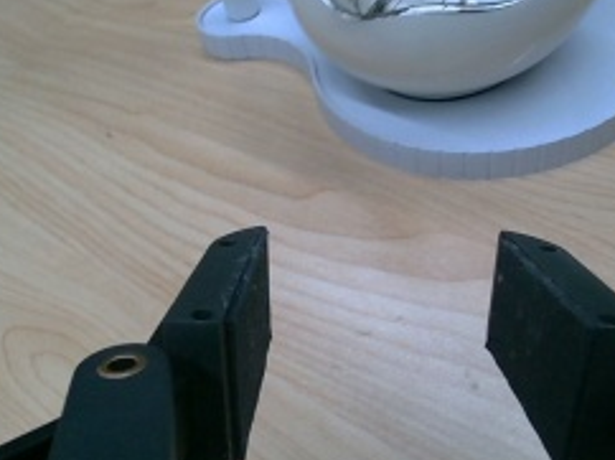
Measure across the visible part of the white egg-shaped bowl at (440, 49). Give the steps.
True size: about 10.6 cm
Edges: (301, 24), (575, 24)
Size in the image = 575 - 301 = 274 px
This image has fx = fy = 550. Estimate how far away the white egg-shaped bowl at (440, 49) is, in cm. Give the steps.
Depth = focal length * true size / size in the image = 550 * 10.6 / 274 = 21.3 cm
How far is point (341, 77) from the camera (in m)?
0.273
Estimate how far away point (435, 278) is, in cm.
20.9
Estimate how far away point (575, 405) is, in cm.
7.8
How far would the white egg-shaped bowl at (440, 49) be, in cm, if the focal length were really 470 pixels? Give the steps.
Depth = focal length * true size / size in the image = 470 * 10.6 / 274 = 18.2 cm
